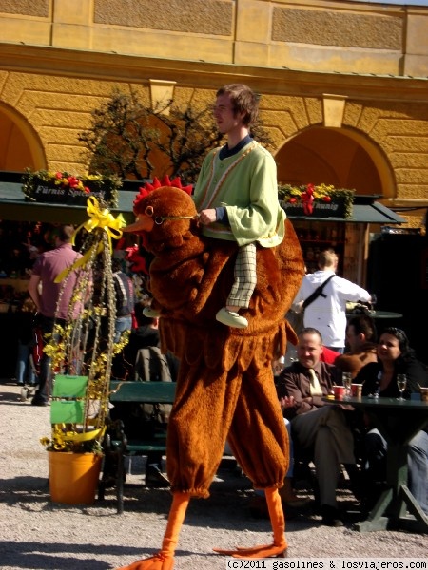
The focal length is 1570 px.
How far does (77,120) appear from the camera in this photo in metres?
26.8

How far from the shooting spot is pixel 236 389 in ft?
24.4

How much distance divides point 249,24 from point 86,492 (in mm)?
18729

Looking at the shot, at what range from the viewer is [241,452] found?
25.0 feet

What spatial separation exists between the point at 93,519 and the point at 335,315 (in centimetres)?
588

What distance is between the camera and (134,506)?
977 centimetres

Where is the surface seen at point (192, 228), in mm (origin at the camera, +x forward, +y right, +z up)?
(7324, -100, 264)

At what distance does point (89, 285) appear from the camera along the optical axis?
1087 cm

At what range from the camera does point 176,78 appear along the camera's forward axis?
26903 millimetres

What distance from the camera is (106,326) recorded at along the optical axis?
15157 mm

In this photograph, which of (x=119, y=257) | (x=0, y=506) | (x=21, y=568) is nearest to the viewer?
(x=21, y=568)

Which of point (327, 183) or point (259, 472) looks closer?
point (259, 472)

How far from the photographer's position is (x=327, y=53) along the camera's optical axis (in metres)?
27.9

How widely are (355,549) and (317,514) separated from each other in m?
1.18

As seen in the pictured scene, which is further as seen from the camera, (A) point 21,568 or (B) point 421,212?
(B) point 421,212

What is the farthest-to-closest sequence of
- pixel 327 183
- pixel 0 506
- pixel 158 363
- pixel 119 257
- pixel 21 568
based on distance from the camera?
pixel 327 183
pixel 119 257
pixel 158 363
pixel 0 506
pixel 21 568

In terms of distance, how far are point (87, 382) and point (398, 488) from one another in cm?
209

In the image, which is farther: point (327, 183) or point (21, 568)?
point (327, 183)

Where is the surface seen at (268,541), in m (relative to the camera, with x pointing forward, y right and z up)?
(8.58, 0.30, -1.40)

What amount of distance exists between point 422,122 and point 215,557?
2142 cm

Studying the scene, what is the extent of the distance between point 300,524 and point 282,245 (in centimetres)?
220

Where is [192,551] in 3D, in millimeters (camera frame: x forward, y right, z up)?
(8092, -110, -1377)

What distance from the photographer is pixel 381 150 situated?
1123 inches
